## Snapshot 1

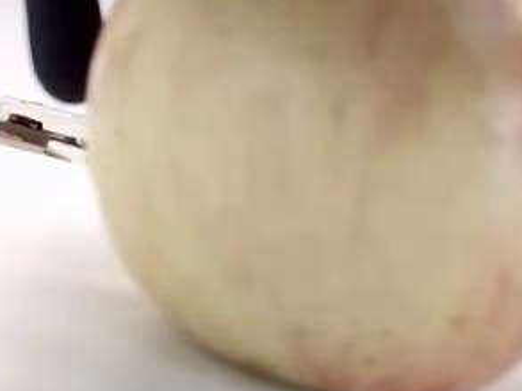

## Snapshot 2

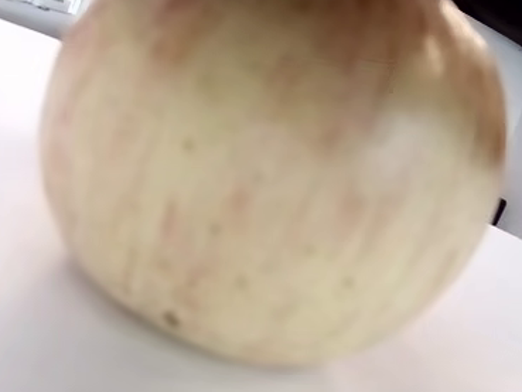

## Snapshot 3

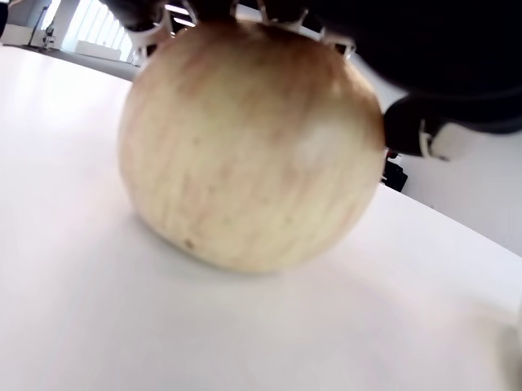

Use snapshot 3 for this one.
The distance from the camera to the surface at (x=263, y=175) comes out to 7cm.
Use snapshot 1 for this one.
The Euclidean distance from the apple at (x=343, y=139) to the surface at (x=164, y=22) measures 2cm.
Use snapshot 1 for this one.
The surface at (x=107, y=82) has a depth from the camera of 8cm.
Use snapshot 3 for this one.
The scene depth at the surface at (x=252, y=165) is 7cm.
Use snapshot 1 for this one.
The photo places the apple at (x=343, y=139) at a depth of 7cm.
